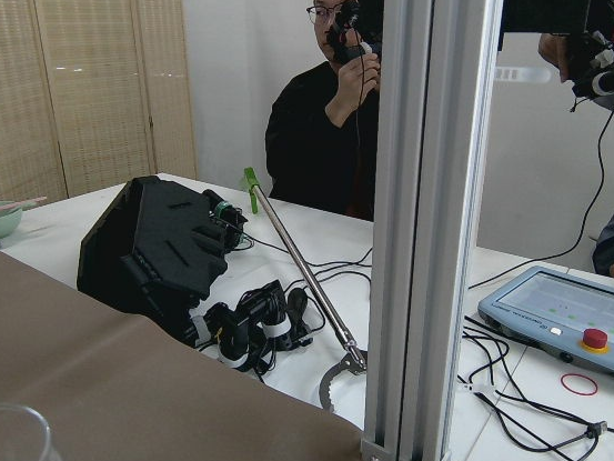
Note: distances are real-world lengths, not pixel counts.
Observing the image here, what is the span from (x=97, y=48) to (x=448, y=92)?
1978 mm

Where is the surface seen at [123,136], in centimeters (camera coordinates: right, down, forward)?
(-76.8, -39.6, 214.4)

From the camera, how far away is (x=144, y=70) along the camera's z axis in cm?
215.8

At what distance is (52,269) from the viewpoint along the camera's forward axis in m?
0.99

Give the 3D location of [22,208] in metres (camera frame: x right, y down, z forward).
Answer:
(-0.662, -0.052, 1.194)

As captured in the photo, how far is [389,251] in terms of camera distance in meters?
0.36

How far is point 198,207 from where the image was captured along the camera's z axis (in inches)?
35.07

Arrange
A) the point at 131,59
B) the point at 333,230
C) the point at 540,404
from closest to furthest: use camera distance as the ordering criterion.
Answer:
the point at 540,404, the point at 333,230, the point at 131,59

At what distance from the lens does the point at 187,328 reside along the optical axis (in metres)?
0.75

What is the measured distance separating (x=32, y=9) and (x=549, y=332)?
185.2 centimetres

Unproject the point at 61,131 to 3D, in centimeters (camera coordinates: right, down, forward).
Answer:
(-92.3, -37.2, 192.3)

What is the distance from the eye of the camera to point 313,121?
131.7 centimetres

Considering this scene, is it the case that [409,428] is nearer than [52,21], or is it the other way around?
[409,428]

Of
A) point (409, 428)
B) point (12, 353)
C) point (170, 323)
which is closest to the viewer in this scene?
point (409, 428)

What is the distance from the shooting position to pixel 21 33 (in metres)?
1.69

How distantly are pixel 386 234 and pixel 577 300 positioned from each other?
613mm

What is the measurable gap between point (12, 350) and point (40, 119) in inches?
58.39

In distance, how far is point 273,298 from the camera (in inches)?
26.28

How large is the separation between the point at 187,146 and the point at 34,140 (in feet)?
2.66

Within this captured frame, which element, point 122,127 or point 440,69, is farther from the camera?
point 122,127

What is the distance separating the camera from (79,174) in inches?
79.84

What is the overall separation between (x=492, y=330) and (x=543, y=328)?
7.8cm

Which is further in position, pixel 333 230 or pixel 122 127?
pixel 122 127
